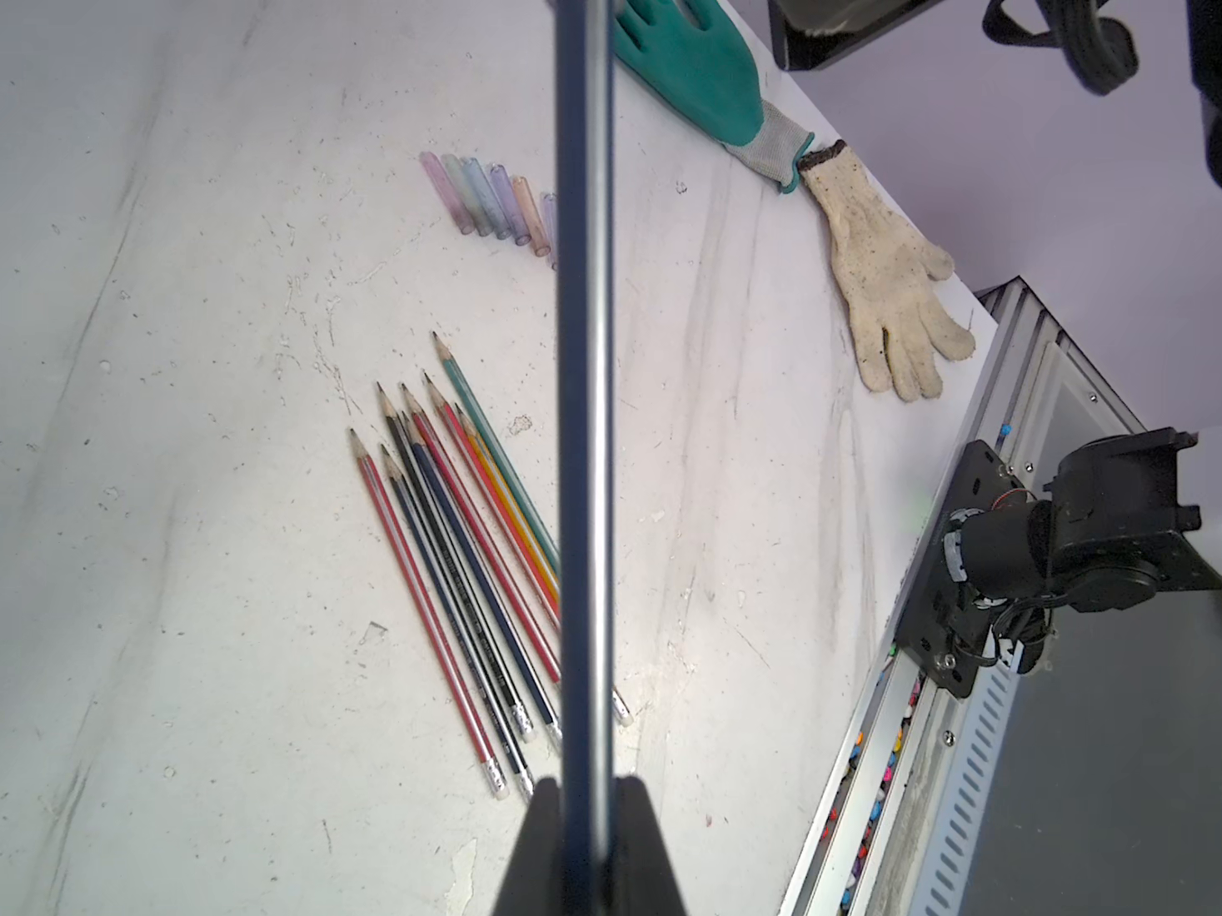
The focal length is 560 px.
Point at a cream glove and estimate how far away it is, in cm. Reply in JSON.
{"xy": [888, 265], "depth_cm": 48.3}
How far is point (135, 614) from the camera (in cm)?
23.5
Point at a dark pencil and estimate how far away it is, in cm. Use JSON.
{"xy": [394, 473], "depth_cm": 28.7}
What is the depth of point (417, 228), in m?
0.324
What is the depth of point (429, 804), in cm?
26.3
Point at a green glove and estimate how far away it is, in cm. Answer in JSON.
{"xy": [694, 64], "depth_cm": 42.8}
